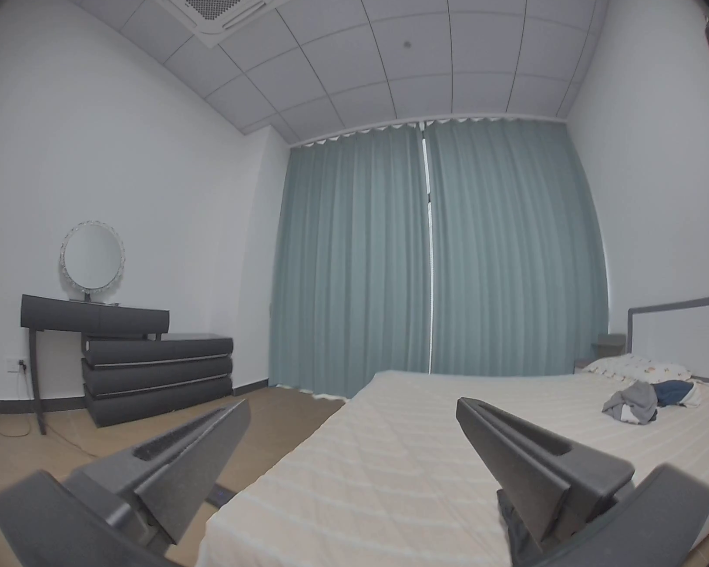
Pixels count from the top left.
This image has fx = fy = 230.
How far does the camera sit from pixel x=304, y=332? 216.7 cm
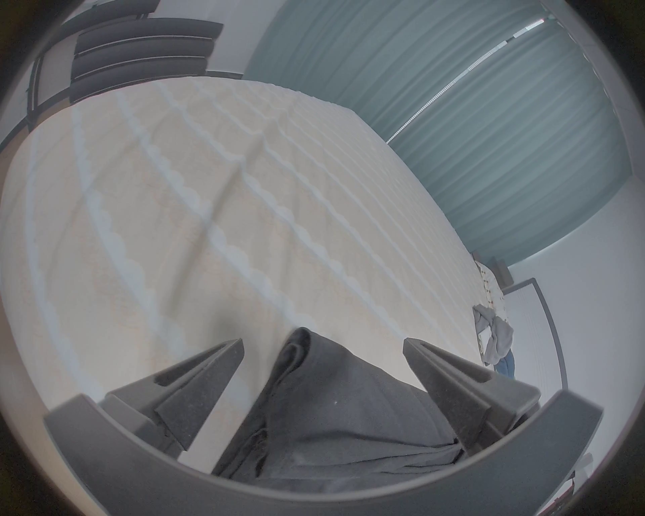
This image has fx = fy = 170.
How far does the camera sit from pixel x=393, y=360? 19.1 cm
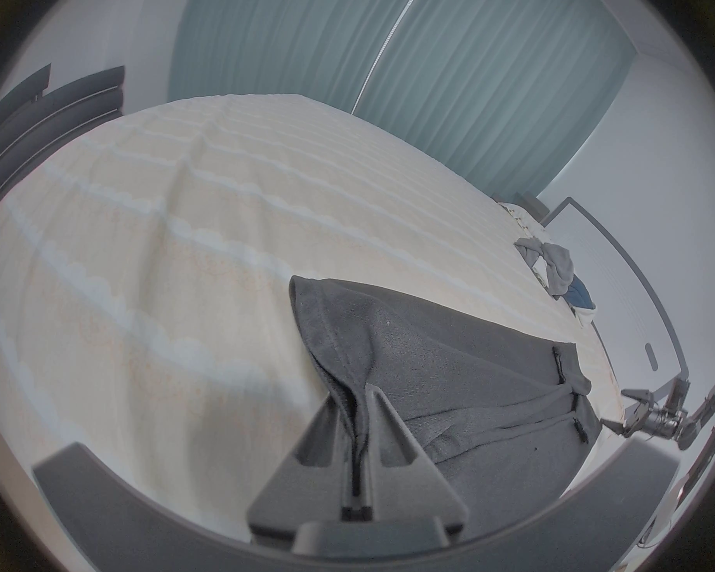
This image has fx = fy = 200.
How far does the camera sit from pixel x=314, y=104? 73.5 cm
